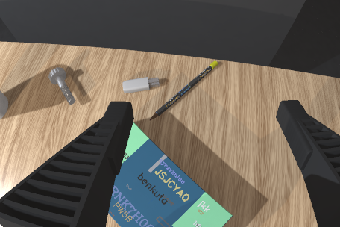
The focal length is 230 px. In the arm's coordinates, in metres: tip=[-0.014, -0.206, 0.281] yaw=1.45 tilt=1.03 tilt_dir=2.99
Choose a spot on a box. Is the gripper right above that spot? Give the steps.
Box: pixel (163, 203)
Where the gripper would land, going straight down: (186, 168)
Offset right in the picture ≈ -0.027 m
Offset up in the picture ≈ -0.046 m
Picture right, in the arm's axes = (cos(yaw), sin(yaw)) = (cos(1.45), sin(1.45)) = (0.121, 0.993)
Picture up, in the arm's axes = (-sin(yaw), cos(yaw)) = (-0.993, 0.121)
Move = offset right · picture right + offset up · picture up = -0.027 · (0.121, 0.993) + (-0.046) · (-0.993, 0.121) = (0.042, -0.032) m
Target = tip + move = (-0.014, -0.206) + (0.042, -0.032) = (0.028, -0.238) m
Length of the move = √(0.042² + (-0.032)²) = 0.053 m
Lined up (within 0.02 m)? 0.053 ≥ 0.02, so no
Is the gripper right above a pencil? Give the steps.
Pencil: pixel (184, 89)
Where the gripper would land, going straight down: (186, 168)
Offset right in the picture ≈ -0.002 m
Offset up in the picture ≈ 0.111 m
Picture right, in the arm's axes = (cos(yaw), sin(yaw)) = (cos(1.45), sin(1.45)) = (0.121, 0.993)
Picture up, in the arm's axes = (-sin(yaw), cos(yaw)) = (-0.993, 0.121)
Move = offset right · picture right + offset up · picture up = -0.002 · (0.121, 0.993) + 0.111 · (-0.993, 0.121) = (-0.110, 0.011) m
Target = tip + move = (-0.014, -0.206) + (-0.110, 0.011) = (-0.124, -0.195) m
Length of the move = √((-0.110)² + 0.011²) = 0.111 m
Lined up (within 0.02 m)? 0.111 ≥ 0.02, so no
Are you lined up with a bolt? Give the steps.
Bolt: pixel (59, 78)
Where the gripper would land, going straight down: (186, 168)
Offset right in the picture ≈ -0.196 m
Offset up in the picture ≈ 0.121 m
Picture right, in the arm's axes = (cos(yaw), sin(yaw)) = (cos(1.45), sin(1.45)) = (0.121, 0.993)
Picture up, in the arm's axes = (-sin(yaw), cos(yaw)) = (-0.993, 0.121)
Move = offset right · picture right + offset up · picture up = -0.196 · (0.121, 0.993) + 0.121 · (-0.993, 0.121) = (-0.144, -0.180) m
Target = tip + move = (-0.014, -0.206) + (-0.144, -0.180) = (-0.158, -0.386) m
Length of the move = √((-0.144)² + (-0.180)²) = 0.231 m
Lined up (within 0.02 m)? 0.231 ≥ 0.02, so no
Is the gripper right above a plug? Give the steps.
Plug: pixel (139, 84)
Where the gripper would land, going straight down: (186, 168)
Offset right in the picture ≈ -0.066 m
Offset up in the picture ≈ 0.116 m
Picture right, in the arm's axes = (cos(yaw), sin(yaw)) = (cos(1.45), sin(1.45)) = (0.121, 0.993)
Picture up, in the arm's axes = (-sin(yaw), cos(yaw)) = (-0.993, 0.121)
Move = offset right · picture right + offset up · picture up = -0.066 · (0.121, 0.993) + 0.116 · (-0.993, 0.121) = (-0.123, -0.052) m
Target = tip + move = (-0.014, -0.206) + (-0.123, -0.052) = (-0.137, -0.258) m
Length of the move = √((-0.123)² + (-0.052)²) = 0.134 m
Lined up (within 0.02 m)? 0.134 ≥ 0.02, so no
